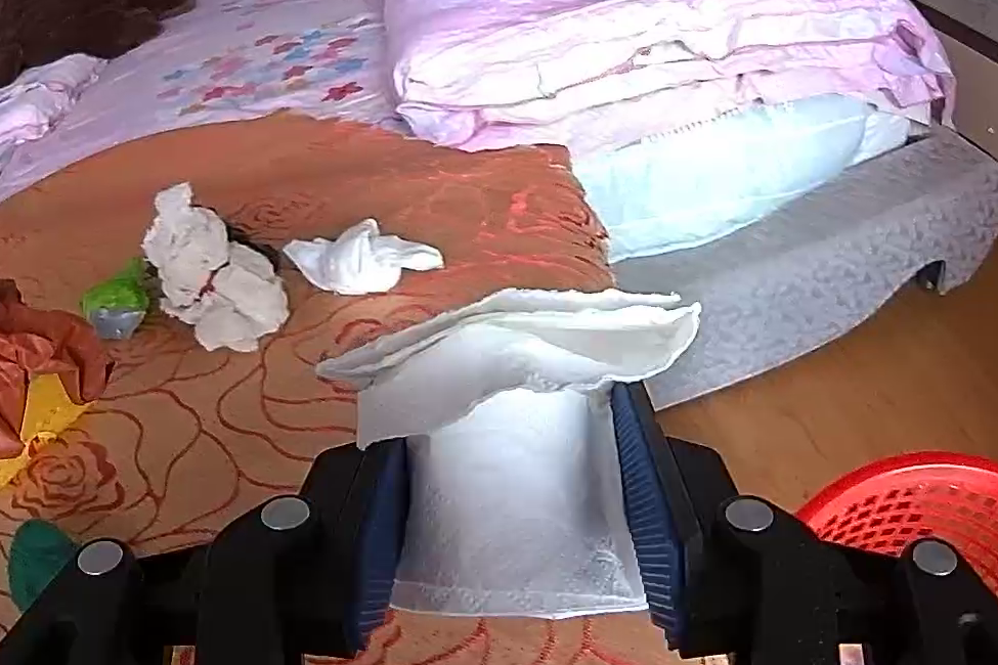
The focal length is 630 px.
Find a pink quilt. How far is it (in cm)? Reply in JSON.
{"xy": [626, 10], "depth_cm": 73.2}
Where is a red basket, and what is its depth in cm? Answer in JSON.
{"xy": [984, 553], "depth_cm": 24.0}
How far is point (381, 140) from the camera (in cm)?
47.9
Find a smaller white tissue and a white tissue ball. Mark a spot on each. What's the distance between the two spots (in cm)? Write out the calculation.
Smaller white tissue: pixel (360, 260), depth ≈ 30.3 cm
White tissue ball: pixel (213, 268), depth ≈ 26.7 cm
Offset in the image plane ≈ 6.3 cm
Depth offset = 30.3 − 26.7 = 3.6 cm
Total distance = √(offset in the image plane² + depth offset²) = √(6.3² + 3.6²) = 7.3 cm
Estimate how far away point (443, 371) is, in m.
0.09
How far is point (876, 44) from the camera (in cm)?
81.1
